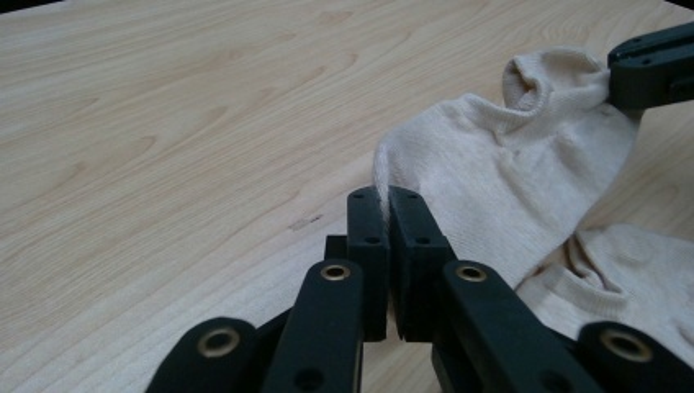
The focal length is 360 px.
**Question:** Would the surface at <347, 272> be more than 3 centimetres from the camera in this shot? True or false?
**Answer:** True.

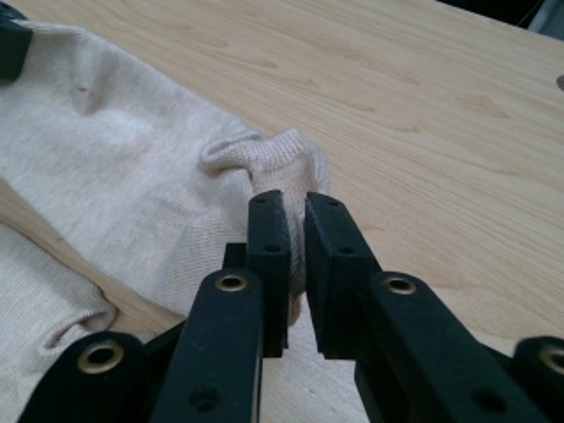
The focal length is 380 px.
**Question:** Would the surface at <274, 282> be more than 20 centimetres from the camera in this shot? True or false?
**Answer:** False.

